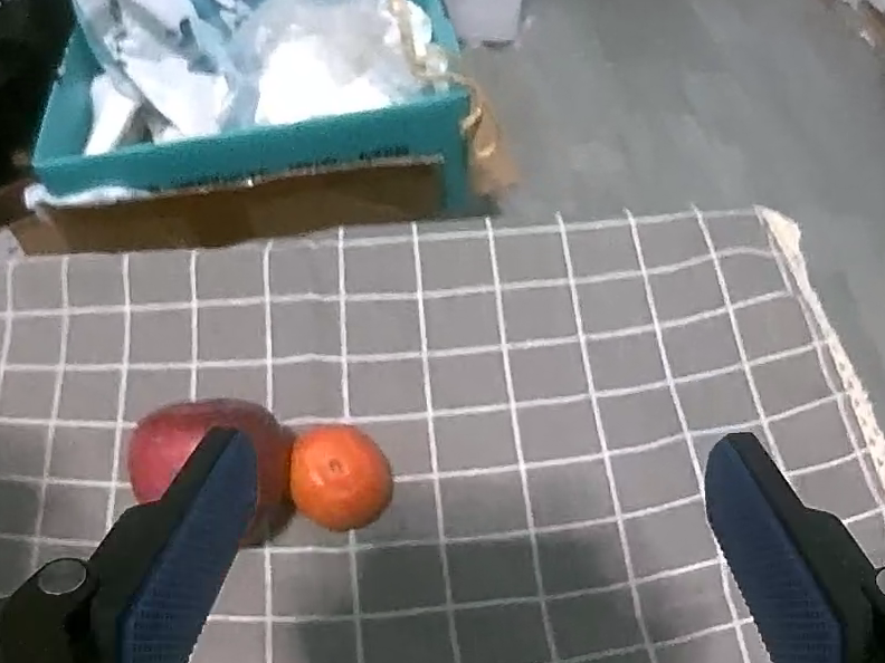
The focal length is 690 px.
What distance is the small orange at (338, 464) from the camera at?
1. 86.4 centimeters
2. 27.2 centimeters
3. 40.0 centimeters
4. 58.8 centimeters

2

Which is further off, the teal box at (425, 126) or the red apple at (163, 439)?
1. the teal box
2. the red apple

1

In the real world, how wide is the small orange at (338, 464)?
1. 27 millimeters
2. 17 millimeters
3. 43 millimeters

3

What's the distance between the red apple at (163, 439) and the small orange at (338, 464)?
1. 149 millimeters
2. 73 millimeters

2

